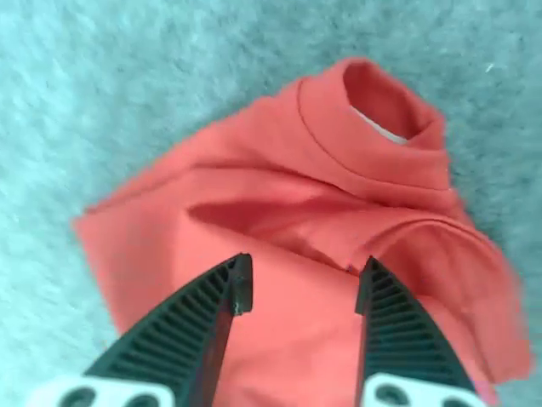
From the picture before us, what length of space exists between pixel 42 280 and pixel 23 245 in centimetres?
2.3

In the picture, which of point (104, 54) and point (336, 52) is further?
point (104, 54)

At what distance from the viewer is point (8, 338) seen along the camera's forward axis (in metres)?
0.25

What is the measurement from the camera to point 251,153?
6.14 inches

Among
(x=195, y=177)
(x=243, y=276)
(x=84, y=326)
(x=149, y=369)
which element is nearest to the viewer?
(x=149, y=369)

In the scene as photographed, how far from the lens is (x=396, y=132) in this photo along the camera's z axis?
6.03 inches

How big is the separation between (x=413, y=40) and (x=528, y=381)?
0.15 meters

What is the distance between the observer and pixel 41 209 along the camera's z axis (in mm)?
216

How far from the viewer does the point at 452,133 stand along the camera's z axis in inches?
6.06

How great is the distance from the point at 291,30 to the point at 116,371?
14.1 centimetres

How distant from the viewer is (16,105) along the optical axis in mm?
205

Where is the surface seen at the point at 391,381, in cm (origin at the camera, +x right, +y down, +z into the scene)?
(2.3, 3.5, 7.4)

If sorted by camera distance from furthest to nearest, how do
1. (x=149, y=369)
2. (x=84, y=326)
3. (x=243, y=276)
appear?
(x=84, y=326)
(x=243, y=276)
(x=149, y=369)

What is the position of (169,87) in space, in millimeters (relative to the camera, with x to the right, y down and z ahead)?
(-47, -54, 180)

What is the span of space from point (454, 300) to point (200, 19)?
15.9 centimetres

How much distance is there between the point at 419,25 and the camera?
0.15m

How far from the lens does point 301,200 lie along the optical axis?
0.15 m

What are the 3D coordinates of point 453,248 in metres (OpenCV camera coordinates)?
(0.070, 0.017, 0.146)

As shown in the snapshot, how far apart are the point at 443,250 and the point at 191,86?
0.425 ft

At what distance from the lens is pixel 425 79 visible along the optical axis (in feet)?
0.50

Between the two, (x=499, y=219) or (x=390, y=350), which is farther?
(x=499, y=219)

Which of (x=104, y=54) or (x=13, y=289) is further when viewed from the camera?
(x=13, y=289)

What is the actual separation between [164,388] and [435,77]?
14.3cm
